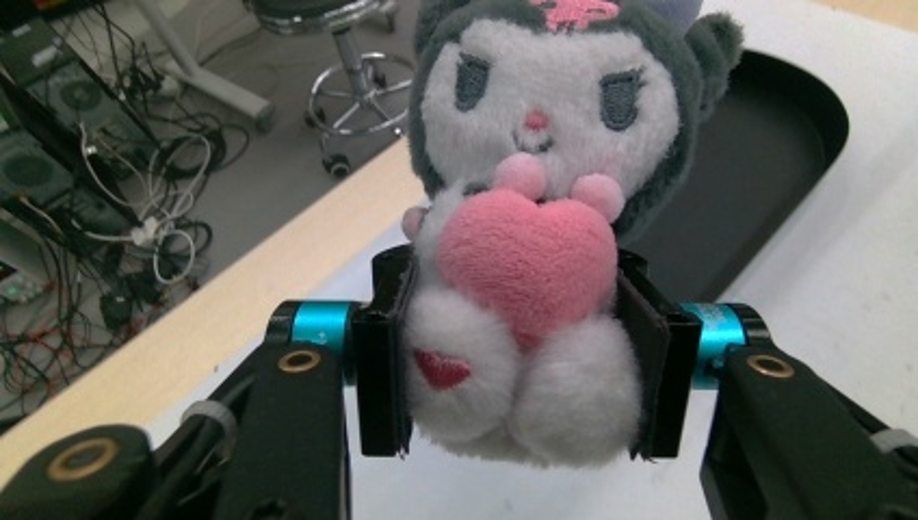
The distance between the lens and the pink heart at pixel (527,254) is 7 cm.
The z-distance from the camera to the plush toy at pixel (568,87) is 8 cm.
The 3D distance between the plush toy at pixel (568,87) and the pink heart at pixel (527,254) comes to 3 cm.
